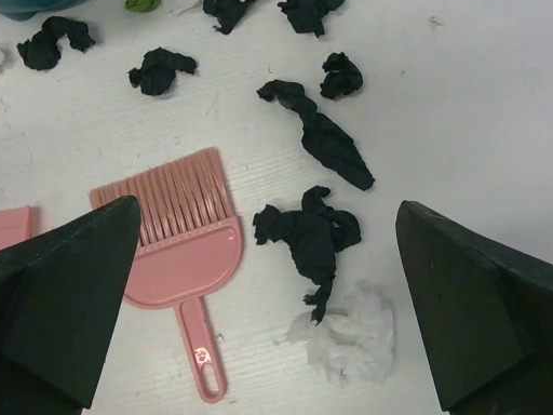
Would turning the camera left reduce the error in centring the handle?
A: no B: yes
B
If the image were rotated by four quarter turns, would the handle sit on the right or left?
A: right B: left
B
